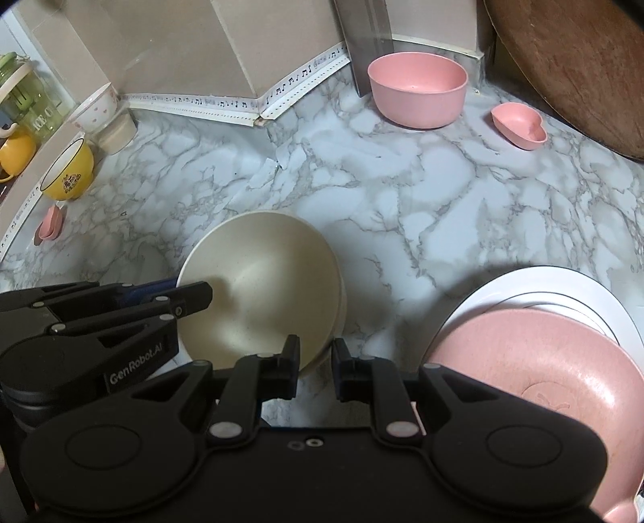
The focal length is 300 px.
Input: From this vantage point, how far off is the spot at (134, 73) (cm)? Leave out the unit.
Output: 34
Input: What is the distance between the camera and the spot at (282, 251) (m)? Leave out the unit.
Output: 0.19
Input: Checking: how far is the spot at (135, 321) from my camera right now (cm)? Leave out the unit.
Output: 11
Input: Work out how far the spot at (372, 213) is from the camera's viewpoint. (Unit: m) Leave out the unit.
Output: 0.26
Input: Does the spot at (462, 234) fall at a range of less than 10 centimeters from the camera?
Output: no
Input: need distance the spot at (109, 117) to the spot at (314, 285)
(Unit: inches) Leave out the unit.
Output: 21
